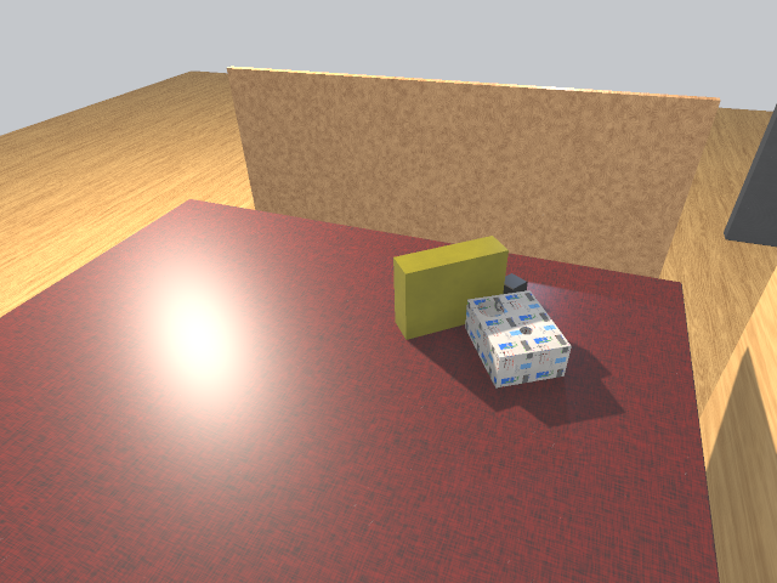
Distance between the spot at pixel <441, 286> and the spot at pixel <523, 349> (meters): 0.16 meters
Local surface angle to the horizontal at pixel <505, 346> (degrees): 0 degrees
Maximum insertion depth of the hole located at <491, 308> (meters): 0.01 meters
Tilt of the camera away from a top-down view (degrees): 54 degrees
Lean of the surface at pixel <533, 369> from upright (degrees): 0 degrees
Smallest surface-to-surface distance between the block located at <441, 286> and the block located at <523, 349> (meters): 0.01 meters
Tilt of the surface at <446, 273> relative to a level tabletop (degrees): 90 degrees
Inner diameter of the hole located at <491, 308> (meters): 0.04 meters
